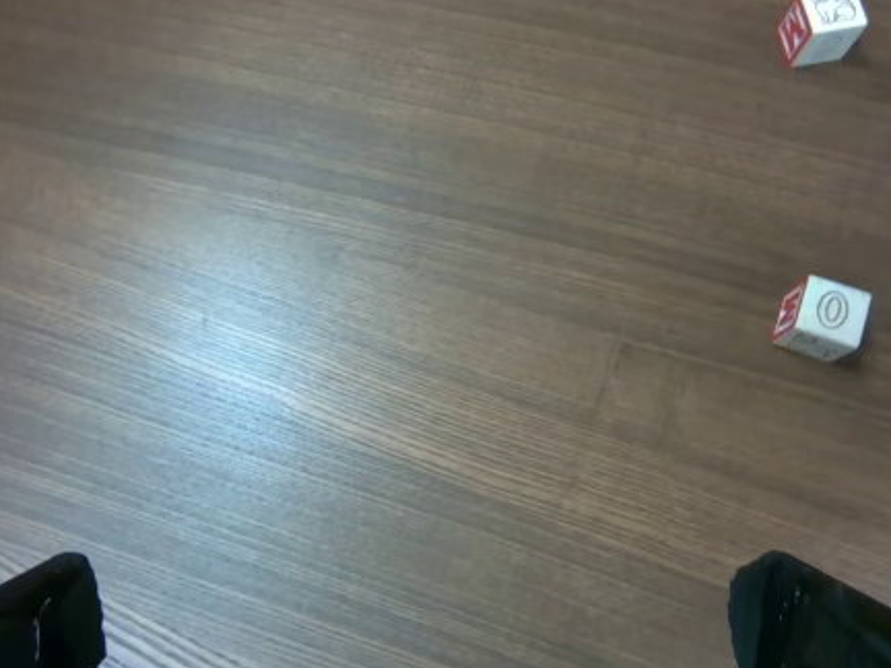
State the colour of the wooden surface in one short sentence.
The wooden surface is brown.

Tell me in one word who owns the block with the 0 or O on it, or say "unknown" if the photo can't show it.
Unknown

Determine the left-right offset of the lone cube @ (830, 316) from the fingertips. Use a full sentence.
The TCP must translate sideways to align with the lone cube @ (830, 316), by 7.9 inches right.

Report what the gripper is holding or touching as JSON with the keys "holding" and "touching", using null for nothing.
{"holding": null, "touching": null}

